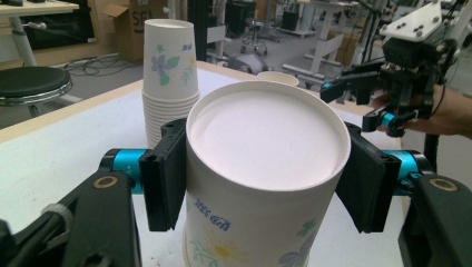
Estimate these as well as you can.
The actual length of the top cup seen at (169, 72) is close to 9 cm.
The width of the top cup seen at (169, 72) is 6 cm.
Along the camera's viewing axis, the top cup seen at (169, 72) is 27 cm out.
